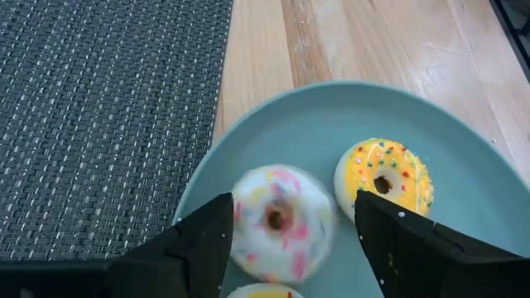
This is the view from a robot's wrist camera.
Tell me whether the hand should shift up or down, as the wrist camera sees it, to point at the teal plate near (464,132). up
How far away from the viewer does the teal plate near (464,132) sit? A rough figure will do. ~157 mm
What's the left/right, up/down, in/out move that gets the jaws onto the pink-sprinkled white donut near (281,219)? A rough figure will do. left: 4 mm / down: 10 mm / forward: 0 mm
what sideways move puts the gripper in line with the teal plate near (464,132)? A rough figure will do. right: 106 mm
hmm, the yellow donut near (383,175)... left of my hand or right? right
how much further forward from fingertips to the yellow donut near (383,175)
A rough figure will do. ~23 mm
